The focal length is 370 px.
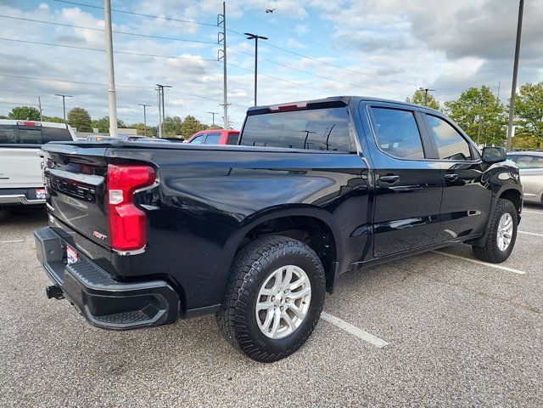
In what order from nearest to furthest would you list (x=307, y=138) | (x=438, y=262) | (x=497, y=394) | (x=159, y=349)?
(x=497, y=394) < (x=159, y=349) < (x=307, y=138) < (x=438, y=262)

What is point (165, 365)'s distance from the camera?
2.46 metres

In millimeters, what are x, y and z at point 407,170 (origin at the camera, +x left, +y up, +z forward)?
(-1186, 292, 3240)

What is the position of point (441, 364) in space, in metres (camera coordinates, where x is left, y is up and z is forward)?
(-1.14, -1.08, 2.50)

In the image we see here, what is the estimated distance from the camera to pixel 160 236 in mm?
1948

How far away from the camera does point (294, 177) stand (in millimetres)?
2502

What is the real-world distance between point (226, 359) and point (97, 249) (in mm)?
1134

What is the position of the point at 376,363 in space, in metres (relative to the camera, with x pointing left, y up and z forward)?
(-0.70, -1.07, 2.50)

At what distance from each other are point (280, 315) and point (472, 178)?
278 centimetres

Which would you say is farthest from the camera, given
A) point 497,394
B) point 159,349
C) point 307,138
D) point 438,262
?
point 438,262

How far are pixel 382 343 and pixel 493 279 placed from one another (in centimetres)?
219

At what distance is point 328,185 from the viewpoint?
2.68 m

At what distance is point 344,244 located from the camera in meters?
2.85

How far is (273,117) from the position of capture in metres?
3.78

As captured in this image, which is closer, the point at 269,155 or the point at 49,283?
the point at 269,155

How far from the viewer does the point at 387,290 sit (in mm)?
3777

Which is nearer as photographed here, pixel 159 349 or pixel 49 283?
pixel 159 349

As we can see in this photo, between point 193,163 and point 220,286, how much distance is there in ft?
2.44

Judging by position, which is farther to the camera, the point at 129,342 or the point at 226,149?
the point at 129,342

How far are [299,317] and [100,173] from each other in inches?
62.3

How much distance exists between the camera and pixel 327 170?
269cm

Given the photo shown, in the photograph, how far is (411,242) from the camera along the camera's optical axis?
137 inches

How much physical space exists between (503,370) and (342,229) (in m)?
1.38
